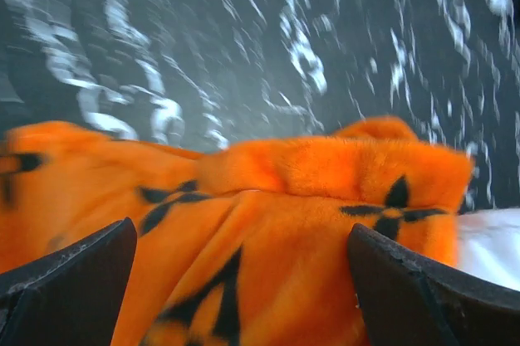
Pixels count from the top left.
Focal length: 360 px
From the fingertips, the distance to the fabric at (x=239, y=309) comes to 0.034 m.
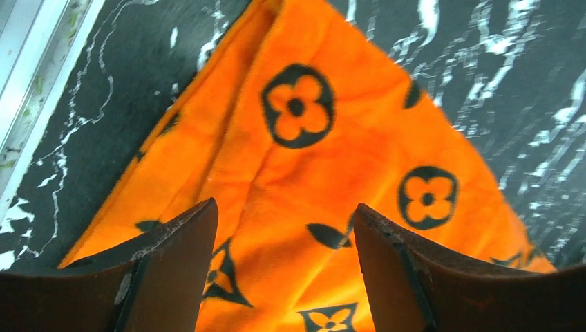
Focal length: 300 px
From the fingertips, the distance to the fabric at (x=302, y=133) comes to 0.065 m.
